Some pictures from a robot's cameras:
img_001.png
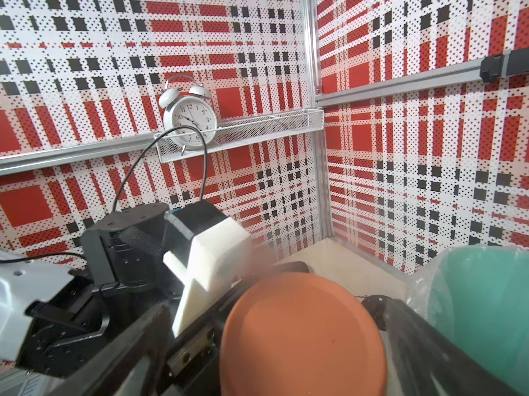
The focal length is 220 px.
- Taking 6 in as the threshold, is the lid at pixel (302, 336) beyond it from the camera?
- No.
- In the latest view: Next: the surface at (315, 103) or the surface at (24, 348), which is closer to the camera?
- The surface at (24, 348).
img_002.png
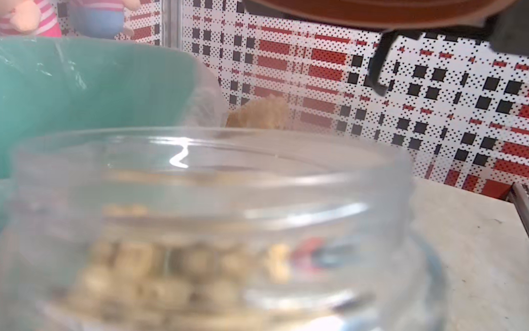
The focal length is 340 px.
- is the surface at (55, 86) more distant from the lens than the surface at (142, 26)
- No.
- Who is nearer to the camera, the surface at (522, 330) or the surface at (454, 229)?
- The surface at (522, 330).
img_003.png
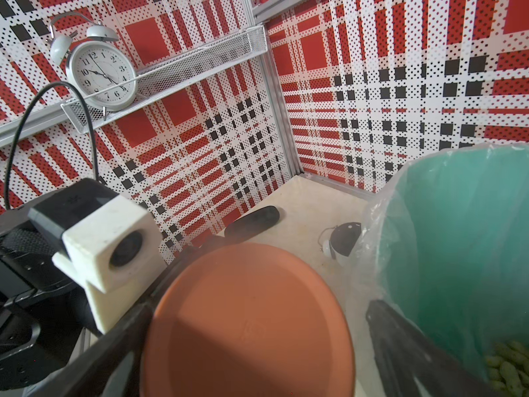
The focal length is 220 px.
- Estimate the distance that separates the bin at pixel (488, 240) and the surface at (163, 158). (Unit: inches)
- 24.5 in.
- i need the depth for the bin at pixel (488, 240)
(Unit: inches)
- 9.2 in.
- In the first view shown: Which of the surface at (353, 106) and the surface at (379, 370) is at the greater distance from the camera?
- The surface at (353, 106).
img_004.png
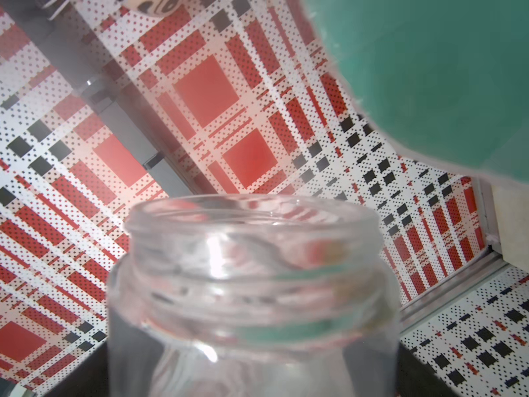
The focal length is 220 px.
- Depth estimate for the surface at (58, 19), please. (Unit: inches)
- 9.8 in.
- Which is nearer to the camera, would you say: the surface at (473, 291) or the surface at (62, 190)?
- The surface at (62, 190).
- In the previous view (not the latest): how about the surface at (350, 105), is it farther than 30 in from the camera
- No.
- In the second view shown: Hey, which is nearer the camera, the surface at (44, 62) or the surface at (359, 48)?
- The surface at (44, 62).
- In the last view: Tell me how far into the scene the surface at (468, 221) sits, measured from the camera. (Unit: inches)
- 21.4 in.
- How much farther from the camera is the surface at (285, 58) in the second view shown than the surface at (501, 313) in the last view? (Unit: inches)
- 9.5 in.
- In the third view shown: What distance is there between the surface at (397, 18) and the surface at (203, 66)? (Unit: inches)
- 15.9 in.
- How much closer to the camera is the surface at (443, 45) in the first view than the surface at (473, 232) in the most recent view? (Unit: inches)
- 6.4 in.
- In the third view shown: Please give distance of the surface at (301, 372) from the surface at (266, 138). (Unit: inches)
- 28.2 in.
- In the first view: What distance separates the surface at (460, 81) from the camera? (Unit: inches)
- 14.3 in.
